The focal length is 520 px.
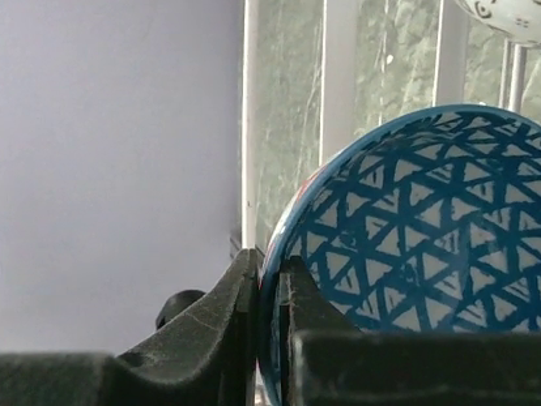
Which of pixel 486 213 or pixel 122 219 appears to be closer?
pixel 486 213

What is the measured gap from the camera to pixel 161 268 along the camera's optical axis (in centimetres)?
91.7

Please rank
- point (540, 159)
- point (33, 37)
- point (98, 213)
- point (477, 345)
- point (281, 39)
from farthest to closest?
point (98, 213) > point (33, 37) > point (281, 39) > point (540, 159) > point (477, 345)

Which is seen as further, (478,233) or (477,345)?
(478,233)

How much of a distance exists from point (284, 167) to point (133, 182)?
34.6cm

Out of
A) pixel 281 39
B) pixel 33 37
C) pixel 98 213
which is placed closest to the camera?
pixel 281 39

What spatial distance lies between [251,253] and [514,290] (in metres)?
0.109

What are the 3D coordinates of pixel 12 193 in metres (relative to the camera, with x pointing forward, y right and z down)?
(0.829, -0.408, -0.015)

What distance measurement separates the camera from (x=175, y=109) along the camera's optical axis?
0.867 meters

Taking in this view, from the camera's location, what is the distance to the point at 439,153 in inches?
6.72

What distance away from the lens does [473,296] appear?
0.188 meters

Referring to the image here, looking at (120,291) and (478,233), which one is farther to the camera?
(120,291)

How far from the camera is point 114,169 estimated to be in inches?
33.94

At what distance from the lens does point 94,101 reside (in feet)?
2.731

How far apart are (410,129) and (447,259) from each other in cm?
5.7

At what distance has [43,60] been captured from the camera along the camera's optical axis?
802 millimetres

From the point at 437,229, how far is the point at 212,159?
0.739 meters

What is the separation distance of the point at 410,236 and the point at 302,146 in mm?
388

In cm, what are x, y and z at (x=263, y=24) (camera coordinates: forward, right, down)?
(69.7, -0.9, -24.4)

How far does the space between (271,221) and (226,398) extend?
0.649 meters

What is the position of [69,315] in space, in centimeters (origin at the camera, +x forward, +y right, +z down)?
(89.2, -34.1, 19.1)

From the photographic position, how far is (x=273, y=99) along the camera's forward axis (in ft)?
2.176

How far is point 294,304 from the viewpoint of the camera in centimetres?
9.8
